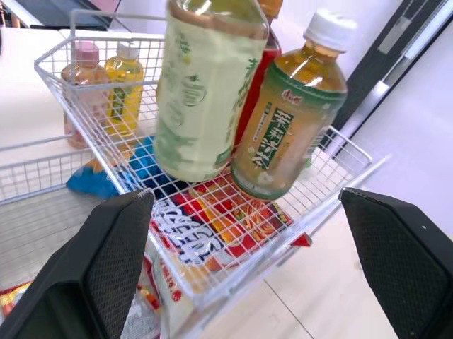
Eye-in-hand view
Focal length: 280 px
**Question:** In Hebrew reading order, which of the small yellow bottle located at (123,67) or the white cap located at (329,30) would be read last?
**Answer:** The small yellow bottle.

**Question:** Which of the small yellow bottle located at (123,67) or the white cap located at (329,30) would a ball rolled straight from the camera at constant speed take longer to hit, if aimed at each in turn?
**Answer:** The small yellow bottle.

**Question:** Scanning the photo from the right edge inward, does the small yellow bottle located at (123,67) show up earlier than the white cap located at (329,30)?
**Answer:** No.

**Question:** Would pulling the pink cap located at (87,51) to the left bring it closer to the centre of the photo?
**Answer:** No.

